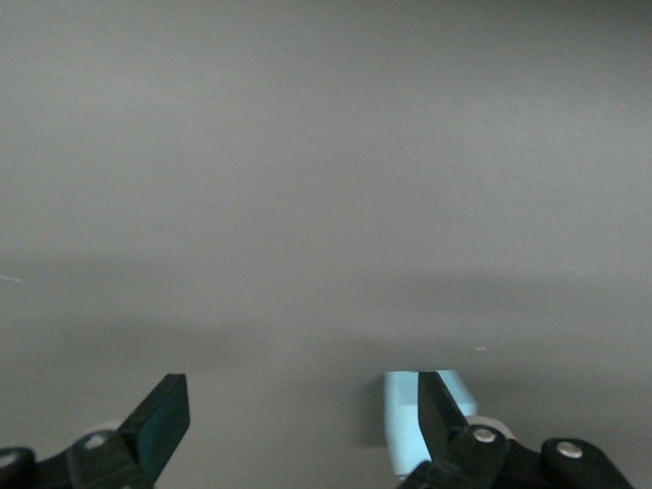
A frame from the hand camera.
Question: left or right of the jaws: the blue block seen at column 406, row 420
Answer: right

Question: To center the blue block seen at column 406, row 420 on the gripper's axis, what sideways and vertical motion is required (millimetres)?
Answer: right by 75 millimetres, down by 96 millimetres

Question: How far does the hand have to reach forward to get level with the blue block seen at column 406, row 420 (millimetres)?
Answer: 158 millimetres

